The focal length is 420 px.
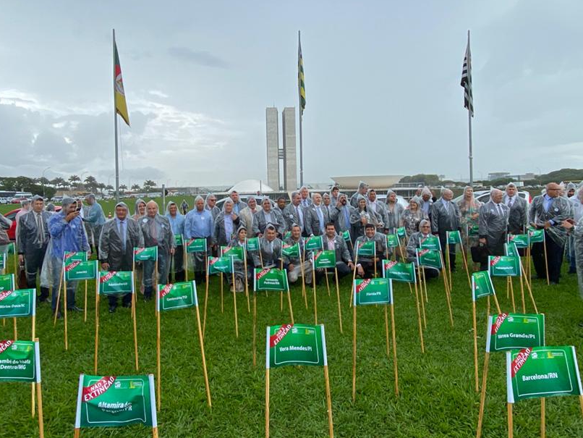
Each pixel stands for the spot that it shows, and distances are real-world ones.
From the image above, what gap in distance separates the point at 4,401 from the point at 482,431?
4846 millimetres

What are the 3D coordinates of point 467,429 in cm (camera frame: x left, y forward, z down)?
(-159, 394, 189)

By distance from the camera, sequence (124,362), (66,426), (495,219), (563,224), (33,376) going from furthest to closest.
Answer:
(495,219) → (563,224) → (124,362) → (66,426) → (33,376)

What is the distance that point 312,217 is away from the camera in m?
10.3

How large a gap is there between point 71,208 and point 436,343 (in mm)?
6356

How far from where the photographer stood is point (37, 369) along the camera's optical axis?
10.3ft

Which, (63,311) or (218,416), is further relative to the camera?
(63,311)

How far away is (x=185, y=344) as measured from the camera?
19.9 ft

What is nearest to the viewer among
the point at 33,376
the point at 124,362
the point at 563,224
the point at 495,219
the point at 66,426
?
the point at 33,376

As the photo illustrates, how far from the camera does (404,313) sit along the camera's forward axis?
718cm

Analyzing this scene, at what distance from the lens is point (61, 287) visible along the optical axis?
7.58m

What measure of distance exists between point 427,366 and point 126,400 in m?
3.66

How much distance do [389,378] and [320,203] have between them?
5973 mm

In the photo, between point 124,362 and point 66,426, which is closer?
point 66,426

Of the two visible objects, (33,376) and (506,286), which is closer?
(33,376)

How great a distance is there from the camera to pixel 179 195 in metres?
42.5

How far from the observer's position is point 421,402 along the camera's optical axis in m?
4.34

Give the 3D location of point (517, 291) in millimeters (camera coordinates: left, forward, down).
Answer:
(-4419, 8345, 1401)

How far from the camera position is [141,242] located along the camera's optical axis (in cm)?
799

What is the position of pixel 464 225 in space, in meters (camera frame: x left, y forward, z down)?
(-4.16, 10.16, 0.14)

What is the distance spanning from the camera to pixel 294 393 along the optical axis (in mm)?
4606

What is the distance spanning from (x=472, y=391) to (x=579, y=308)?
12.5ft

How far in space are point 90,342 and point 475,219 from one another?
328 inches
